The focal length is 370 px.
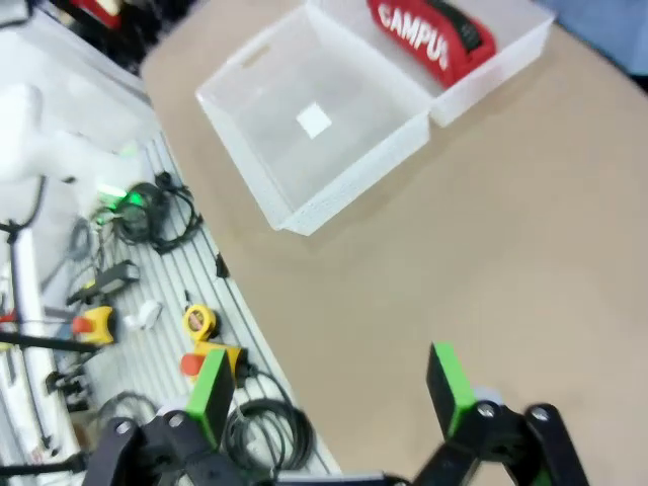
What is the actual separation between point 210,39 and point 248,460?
80.5cm

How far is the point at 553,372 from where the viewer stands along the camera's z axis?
312 mm

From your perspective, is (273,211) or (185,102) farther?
(185,102)

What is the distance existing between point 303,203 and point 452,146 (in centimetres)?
19.9

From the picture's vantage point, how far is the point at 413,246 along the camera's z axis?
1.321 ft

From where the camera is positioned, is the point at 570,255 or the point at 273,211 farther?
the point at 273,211

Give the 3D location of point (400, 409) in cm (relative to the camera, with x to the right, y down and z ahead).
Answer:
(8.2, 17.1, 36.6)

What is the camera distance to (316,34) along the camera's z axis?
0.509 metres

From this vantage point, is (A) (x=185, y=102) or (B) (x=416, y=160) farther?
(A) (x=185, y=102)

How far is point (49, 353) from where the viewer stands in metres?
0.775

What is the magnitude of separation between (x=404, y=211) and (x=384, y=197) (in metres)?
0.031

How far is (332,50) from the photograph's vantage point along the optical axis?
1.645 feet

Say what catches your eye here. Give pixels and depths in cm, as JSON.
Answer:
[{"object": "pouch", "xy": [430, 34], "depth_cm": 39.5}]

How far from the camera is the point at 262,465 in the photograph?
0.527 m

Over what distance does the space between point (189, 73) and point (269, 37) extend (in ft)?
0.841

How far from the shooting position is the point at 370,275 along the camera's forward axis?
415 millimetres

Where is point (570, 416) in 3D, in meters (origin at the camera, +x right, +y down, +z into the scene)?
(0.254, 0.171, 0.291)

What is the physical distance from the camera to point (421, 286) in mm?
390
